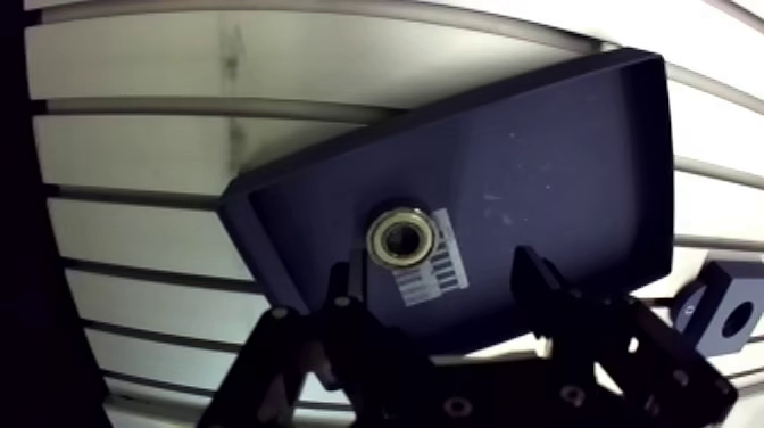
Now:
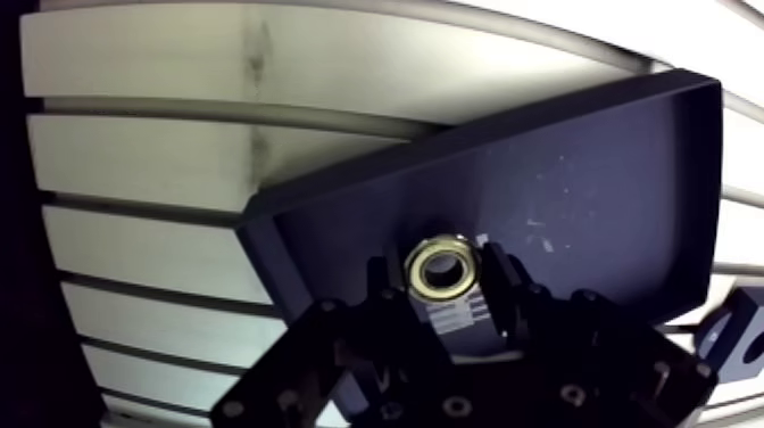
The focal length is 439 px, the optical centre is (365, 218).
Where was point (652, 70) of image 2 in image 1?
[601, 50]
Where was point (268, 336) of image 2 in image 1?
[253, 312]
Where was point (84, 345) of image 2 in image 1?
[87, 329]
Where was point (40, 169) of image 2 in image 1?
[44, 164]
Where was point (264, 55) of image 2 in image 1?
[238, 54]
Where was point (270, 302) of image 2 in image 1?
[252, 278]
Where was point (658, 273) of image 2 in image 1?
[623, 245]
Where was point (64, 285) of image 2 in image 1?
[68, 271]
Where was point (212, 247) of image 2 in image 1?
[198, 229]
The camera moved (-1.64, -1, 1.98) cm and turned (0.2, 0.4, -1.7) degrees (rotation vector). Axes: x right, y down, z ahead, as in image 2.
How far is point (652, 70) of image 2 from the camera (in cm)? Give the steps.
Match in image 1: (601, 50)
Lens distortion: too large to triangulate
Depth by eye ~ 16.2 cm
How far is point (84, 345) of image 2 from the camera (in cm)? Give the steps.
Match in image 1: (87, 329)
Lens distortion: too large to triangulate
Depth by eye ~ 23.2 cm
